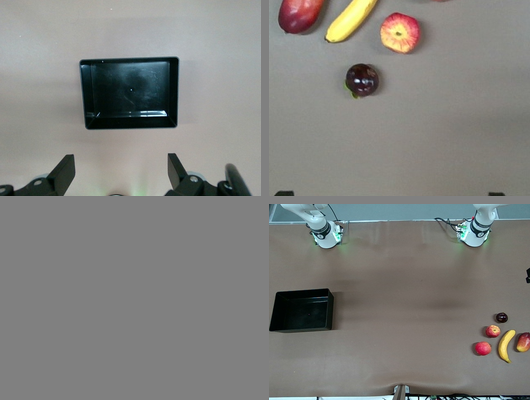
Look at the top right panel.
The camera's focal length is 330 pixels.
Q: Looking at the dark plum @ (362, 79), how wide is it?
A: Around 6.0 centimetres.
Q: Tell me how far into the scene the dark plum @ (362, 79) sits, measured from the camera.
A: Around 57.4 centimetres.
